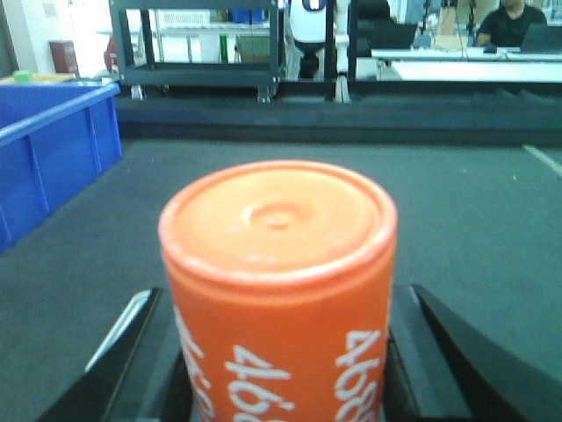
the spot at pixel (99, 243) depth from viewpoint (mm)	697
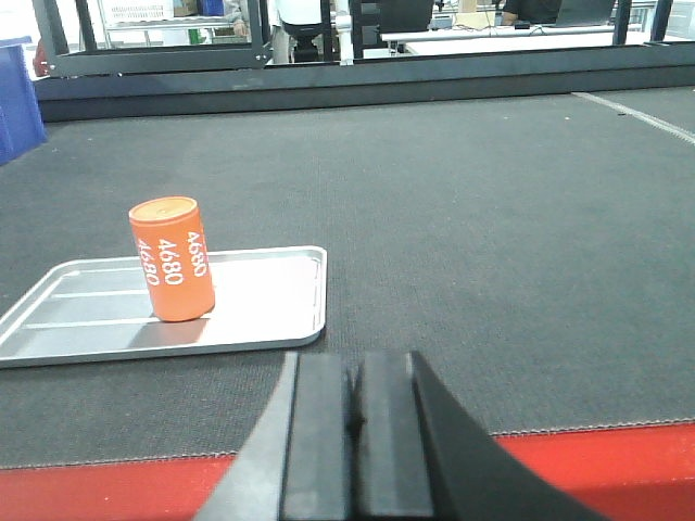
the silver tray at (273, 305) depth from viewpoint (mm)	410
